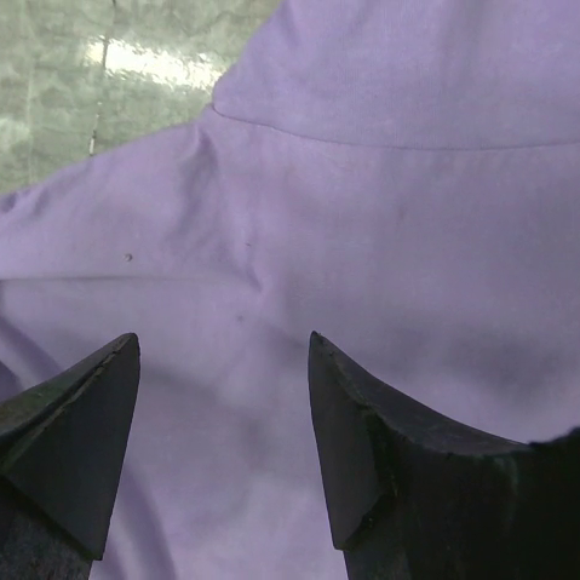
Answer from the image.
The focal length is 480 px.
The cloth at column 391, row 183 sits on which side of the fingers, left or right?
Right for the cloth at column 391, row 183.
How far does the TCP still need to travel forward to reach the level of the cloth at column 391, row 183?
Looks like 2.8 in.
